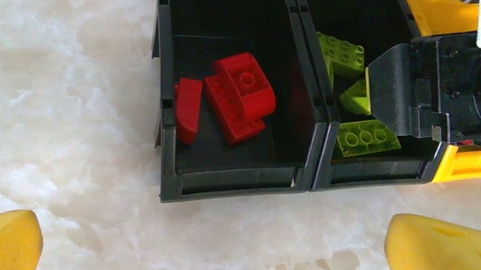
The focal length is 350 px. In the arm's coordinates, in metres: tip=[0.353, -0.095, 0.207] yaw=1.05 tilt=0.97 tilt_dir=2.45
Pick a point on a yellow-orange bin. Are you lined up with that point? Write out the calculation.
Yellow-orange bin: at (437, 8)
Where the gripper would land if lowered straight down: (149, 268)
Offset right in the image ≈ 0.261 m
Offset up in the image ≈ 0.240 m
Image right, in the arm's axes = (cos(yaw), sin(yaw)) = (cos(1.05), sin(1.05)) = (0.498, 0.867)
Image up, in the arm's axes = (-sin(yaw), cos(yaw)) = (-0.867, 0.498)
Move = offset right × image right + offset up × image up = 0.261 × (0.498, 0.867) + 0.240 × (-0.867, 0.498) = (-0.078, 0.346) m
Goal = tip + move = (0.353, -0.095) + (-0.078, 0.346) = (0.275, 0.251) m
Distance to move = √((-0.078)² + 0.346²) = 0.355 m
Lined up (within 0.02 m)? 0.355 ≥ 0.02, so no
